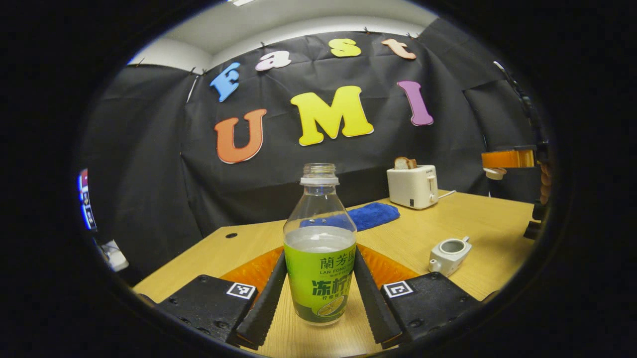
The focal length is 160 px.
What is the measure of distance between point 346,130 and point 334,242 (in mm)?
620

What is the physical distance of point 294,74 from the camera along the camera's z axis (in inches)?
23.94

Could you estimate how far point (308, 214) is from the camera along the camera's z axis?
0.359ft

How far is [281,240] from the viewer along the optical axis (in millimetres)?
440

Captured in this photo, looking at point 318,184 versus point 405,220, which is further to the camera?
point 405,220

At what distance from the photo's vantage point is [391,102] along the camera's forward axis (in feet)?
2.011

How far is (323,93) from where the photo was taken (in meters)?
0.621

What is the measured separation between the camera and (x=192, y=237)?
0.592 m

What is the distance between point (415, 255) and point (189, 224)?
3.084ft

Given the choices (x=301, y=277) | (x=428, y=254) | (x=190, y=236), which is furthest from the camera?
(x=190, y=236)

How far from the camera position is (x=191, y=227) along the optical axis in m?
0.608

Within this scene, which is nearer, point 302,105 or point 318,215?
point 318,215

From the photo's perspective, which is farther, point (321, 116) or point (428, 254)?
point (321, 116)

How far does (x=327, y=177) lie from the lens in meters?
0.111

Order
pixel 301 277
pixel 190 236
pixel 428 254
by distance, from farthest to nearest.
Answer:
pixel 190 236
pixel 428 254
pixel 301 277

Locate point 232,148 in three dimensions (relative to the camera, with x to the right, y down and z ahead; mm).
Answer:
(-401, -177, 650)

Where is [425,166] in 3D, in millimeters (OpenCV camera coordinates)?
(376, -62, 470)

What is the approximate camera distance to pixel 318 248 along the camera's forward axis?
3.79 inches

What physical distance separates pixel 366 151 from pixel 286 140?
34.0 cm

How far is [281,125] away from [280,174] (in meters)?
0.246

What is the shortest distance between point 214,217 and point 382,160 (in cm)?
87.2

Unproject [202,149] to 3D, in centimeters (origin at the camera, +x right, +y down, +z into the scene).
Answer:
(-59.9, -19.4, 64.8)

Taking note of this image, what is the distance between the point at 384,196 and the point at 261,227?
555mm
